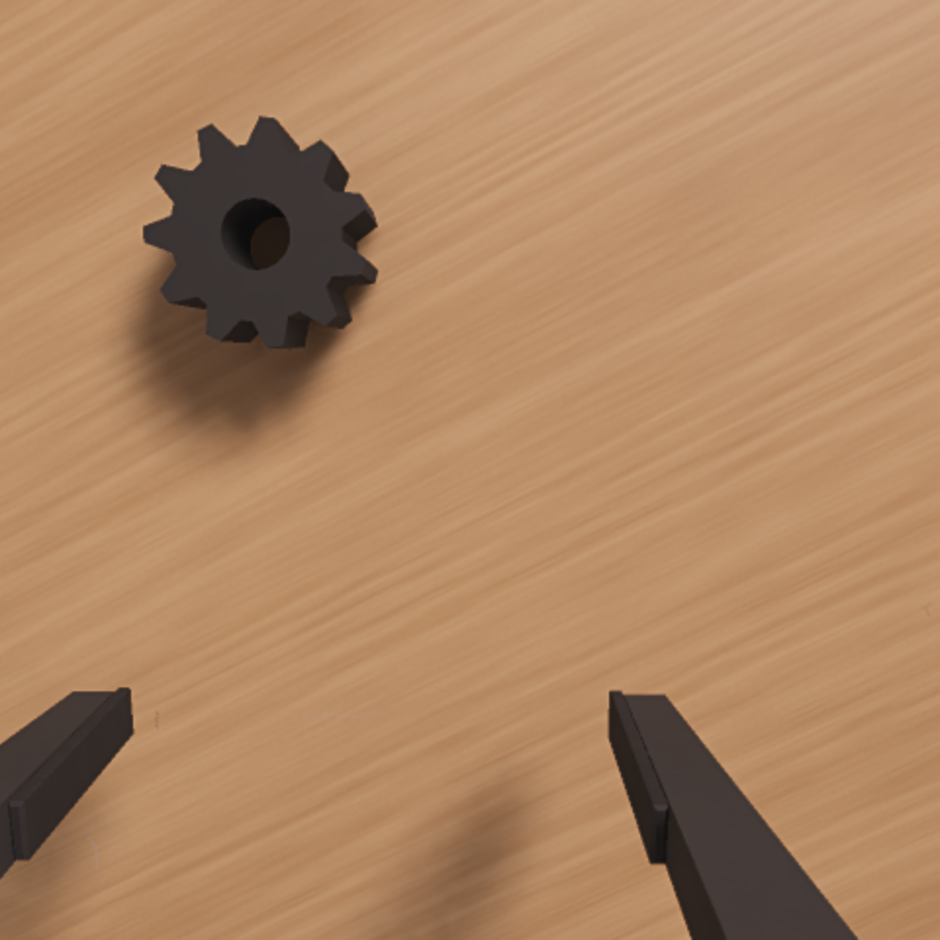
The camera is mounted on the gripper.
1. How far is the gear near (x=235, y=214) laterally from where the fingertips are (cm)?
2.1 cm left
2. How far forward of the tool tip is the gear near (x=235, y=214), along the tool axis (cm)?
approx. 1.6 cm
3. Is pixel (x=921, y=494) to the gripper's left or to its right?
right
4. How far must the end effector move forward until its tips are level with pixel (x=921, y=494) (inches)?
approx. 1.1 in
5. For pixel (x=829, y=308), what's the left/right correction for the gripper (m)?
0.077 m right
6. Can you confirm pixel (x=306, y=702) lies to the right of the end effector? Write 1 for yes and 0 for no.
0
